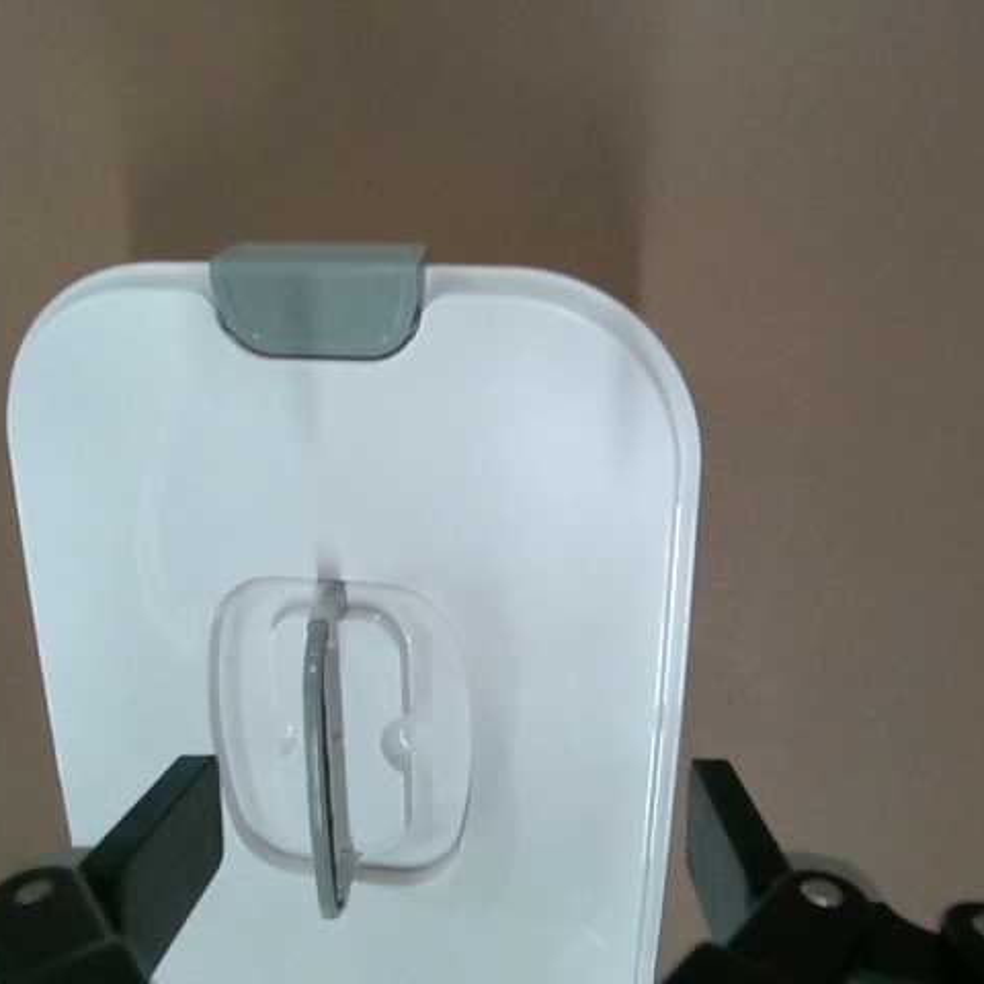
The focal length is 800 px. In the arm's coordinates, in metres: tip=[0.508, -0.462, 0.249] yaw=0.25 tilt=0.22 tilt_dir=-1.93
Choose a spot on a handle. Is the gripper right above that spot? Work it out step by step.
Handle: at (335, 751)
Going straight down, the gripper lands at: (511, 609)
Error right in the picture ≈ -0.064 m
Error up in the picture ≈ -0.057 m
Picture right, in the arm's axes = (cos(yaw), sin(yaw)) = (cos(0.25), sin(0.25)) = (0.969, 0.247)
Picture up, in the arm's axes = (-sin(yaw), cos(yaw)) = (-0.247, 0.969)
Move = error right × picture right + error up × picture up = -0.064 × (0.969, 0.247) + (-0.057) × (-0.247, 0.969) = (-0.048, -0.071) m
New position = tip + move = (0.508, -0.462) + (-0.048, -0.071) = (0.460, -0.533) m
Distance to move = √((-0.048)² + (-0.071)²) = 0.086 m
Lined up (within 0.02 m)? 0.086 ≥ 0.02, so no
